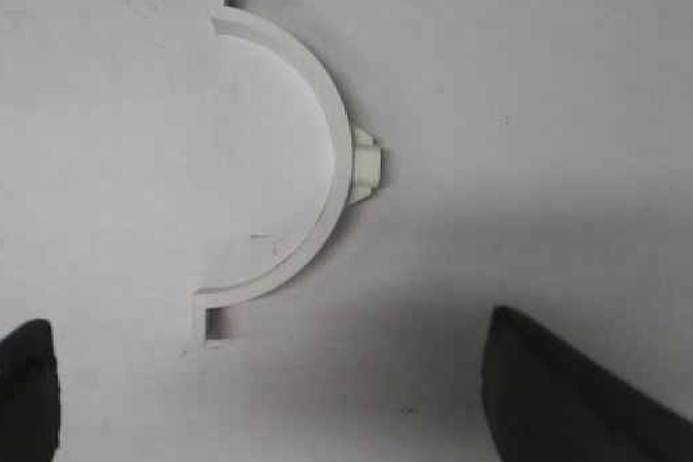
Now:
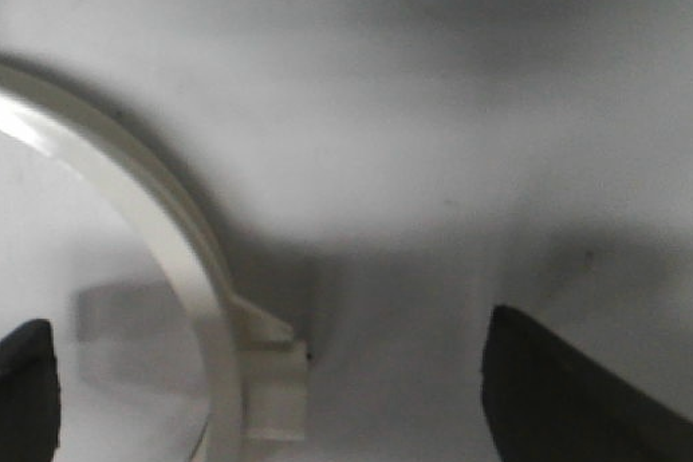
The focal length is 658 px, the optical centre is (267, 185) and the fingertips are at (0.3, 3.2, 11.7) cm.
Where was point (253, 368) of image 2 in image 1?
[357, 150]
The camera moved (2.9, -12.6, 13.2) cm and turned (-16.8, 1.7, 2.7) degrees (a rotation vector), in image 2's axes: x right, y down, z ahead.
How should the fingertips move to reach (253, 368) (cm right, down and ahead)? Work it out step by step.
Same point in image 1: (357, 150)
Lens distortion: small
With the camera's turn undone = (357, 150) rotated by (16.8, -1.7, -2.7) degrees = (335, -56)
Shift in y = -56 - 368 = -424 px
Pixels from centre = -56 - 185 = -241 px
Depth = (focal length · move down - pixels from centre · move ahead) / shift = (658 · (-12.6) - (-241) · 13.2) / (-424) = (-8290.8 - (-3181.2)) / (-424) = -5109.6 / (-424) = 12.1 cm
Right of the camera = (x - centre x) · depth / focal length = (253 - 267) · 12.1 / 658 = -0.3 cm
Down from the camera = (y - centre y) · depth / focal length = (368 - 185) · 12.1 / 658 = 3.4 cm
From the fingertips = (right, down, depth) - fingertips = (-0.3, 3.4, 12.1) - (0.3, 3.2, 11.7) = (-0.6, 0.2, 0.4) cm
Between the fingers? yes
